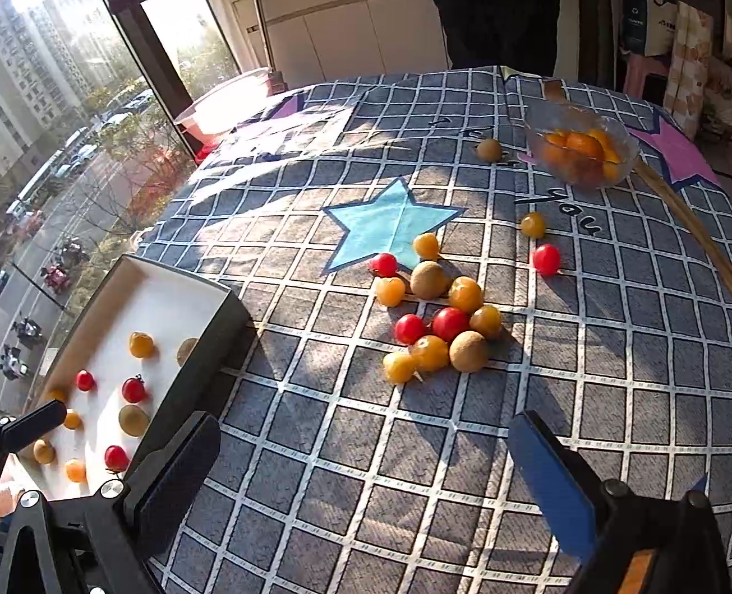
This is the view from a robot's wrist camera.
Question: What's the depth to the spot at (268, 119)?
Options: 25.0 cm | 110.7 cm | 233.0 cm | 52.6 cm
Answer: 52.6 cm

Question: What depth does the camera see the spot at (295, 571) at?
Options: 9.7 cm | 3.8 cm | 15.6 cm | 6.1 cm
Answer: 15.6 cm

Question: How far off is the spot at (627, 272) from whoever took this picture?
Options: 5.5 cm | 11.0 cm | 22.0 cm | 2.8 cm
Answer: 22.0 cm

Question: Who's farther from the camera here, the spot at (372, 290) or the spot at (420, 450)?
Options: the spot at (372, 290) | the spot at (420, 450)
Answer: the spot at (372, 290)

